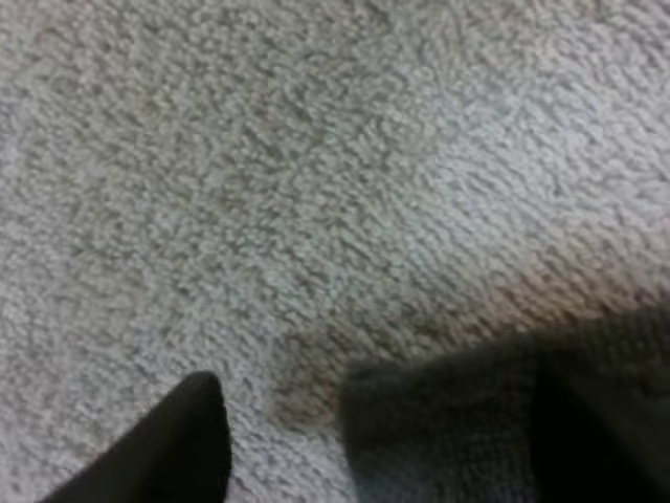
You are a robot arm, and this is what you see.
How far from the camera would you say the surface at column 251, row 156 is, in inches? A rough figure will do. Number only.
4
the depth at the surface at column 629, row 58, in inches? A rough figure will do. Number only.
4
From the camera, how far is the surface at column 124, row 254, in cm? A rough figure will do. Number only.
12
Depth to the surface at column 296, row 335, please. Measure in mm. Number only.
114
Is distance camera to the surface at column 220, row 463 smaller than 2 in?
no
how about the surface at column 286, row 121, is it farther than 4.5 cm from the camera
yes
